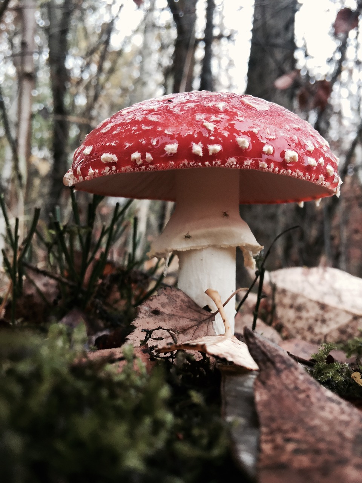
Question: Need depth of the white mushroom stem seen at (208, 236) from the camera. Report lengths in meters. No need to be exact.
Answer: 0.25 meters.

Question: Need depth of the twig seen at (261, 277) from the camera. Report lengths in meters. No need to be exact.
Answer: 0.26 meters.

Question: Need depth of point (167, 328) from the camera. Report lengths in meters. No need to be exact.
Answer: 0.21 meters.

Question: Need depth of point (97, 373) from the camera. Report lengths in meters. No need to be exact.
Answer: 0.14 meters.

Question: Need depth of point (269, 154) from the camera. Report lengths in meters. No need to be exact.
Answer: 0.21 meters.

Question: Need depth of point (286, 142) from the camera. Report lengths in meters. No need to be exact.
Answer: 0.22 meters.

